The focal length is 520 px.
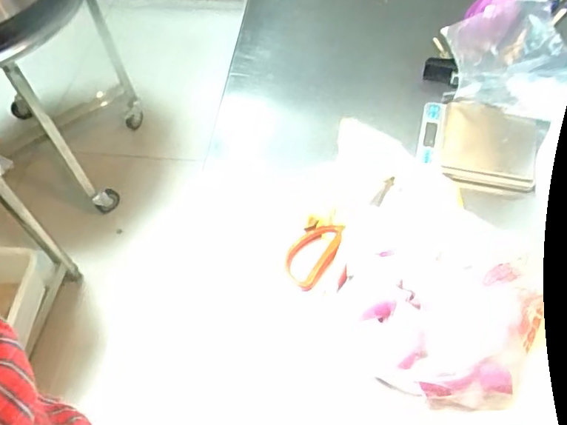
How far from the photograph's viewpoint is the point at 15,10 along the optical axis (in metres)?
1.20

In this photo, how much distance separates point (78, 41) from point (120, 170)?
1.440ft

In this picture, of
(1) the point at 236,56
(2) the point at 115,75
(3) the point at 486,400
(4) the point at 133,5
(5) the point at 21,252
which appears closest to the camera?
(3) the point at 486,400

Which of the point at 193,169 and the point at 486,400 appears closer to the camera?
the point at 486,400

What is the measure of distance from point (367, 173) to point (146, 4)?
2.07 metres

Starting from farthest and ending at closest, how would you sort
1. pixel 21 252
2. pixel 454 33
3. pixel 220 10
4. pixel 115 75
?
pixel 220 10, pixel 115 75, pixel 21 252, pixel 454 33

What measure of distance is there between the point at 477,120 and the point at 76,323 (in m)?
1.32

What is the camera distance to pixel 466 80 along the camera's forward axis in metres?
0.63

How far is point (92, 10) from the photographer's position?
1505mm

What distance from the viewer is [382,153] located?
1.916ft

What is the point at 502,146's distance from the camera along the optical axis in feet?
1.92

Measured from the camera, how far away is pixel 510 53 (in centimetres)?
64.5

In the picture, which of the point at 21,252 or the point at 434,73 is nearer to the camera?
the point at 434,73

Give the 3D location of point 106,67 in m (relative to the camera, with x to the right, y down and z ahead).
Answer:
(-0.557, -0.455, 1.633)

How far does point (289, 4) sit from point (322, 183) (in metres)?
0.35

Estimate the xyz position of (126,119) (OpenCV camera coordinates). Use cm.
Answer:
(-51.9, -30.8, 172.5)

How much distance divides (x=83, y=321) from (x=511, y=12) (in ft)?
4.50

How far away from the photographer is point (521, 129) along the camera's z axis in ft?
1.92

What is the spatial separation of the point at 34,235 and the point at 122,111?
0.58 metres

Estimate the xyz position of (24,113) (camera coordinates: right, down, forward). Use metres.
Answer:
(-0.908, -0.347, 1.824)

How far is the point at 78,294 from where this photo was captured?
151.9 cm

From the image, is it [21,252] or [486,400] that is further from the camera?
[21,252]

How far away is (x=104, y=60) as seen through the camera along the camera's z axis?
1.61m
